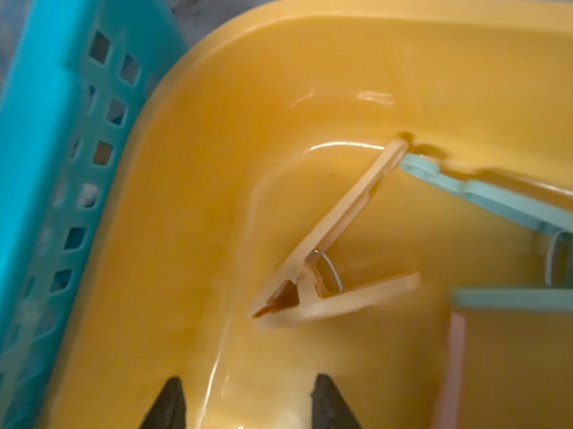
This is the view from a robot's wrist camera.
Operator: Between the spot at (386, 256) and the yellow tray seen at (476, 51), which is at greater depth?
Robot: spot at (386, 256)
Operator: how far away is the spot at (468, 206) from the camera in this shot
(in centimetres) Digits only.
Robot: 12.6
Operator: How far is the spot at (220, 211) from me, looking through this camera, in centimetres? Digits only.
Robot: 13.7
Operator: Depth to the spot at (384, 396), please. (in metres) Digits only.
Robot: 0.130
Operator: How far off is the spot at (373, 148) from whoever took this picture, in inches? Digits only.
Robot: 5.4
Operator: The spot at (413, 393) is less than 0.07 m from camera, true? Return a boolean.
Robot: False
